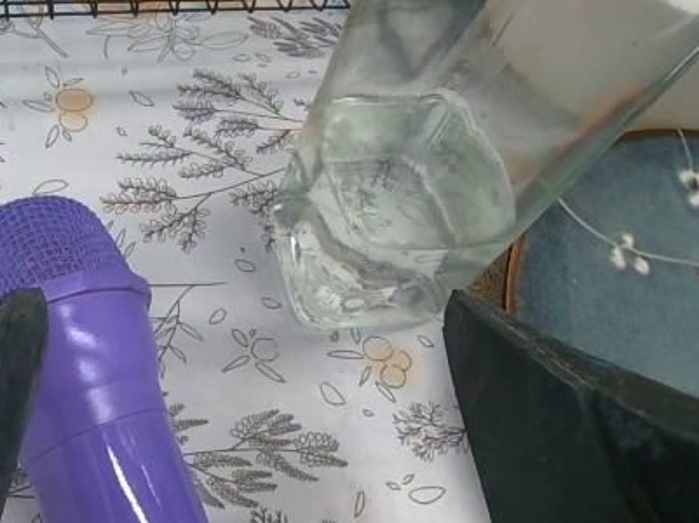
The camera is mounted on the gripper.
Quick one: lateral offset from the jaws to the blue-grey plate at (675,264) (mm)? Count right as positive.
156
Measured only along the gripper's pointing direction, how far away from the fingertips is the blue-grey plate (mm)?
67
